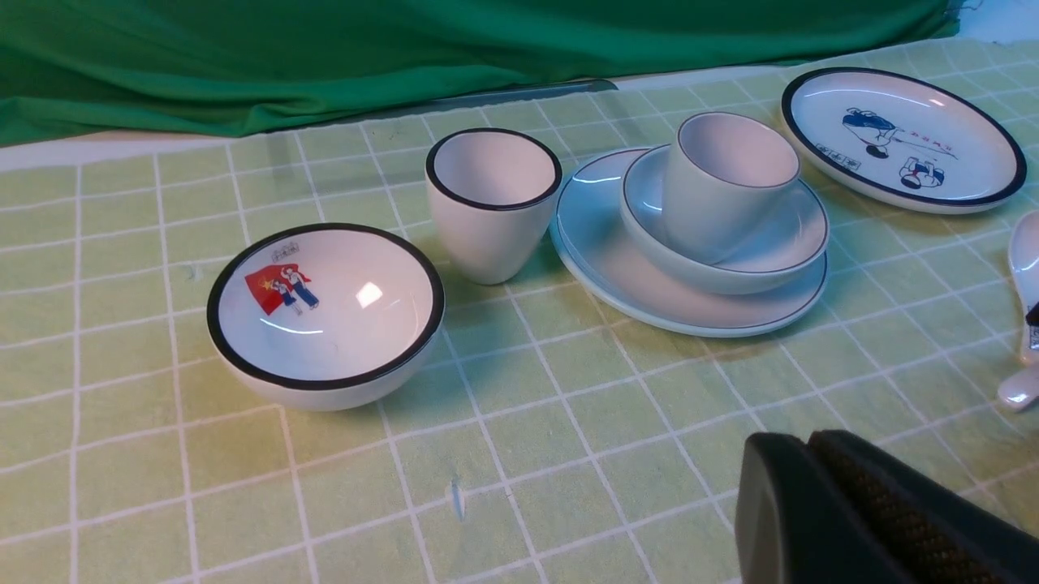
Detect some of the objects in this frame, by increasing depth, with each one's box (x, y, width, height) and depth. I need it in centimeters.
white bowl: [207, 223, 238, 187]; 40.5 cm
white bowl: [620, 146, 210, 148]; 44.0 cm
white cup: [425, 128, 137, 157]; 44.5 cm
white cup: [662, 112, 138, 152]; 44.5 cm
white plate: [550, 148, 278, 189]; 47.7 cm
green cloth: [0, 0, 958, 146]; 49.6 cm
white plate: [781, 67, 246, 147]; 60.5 cm

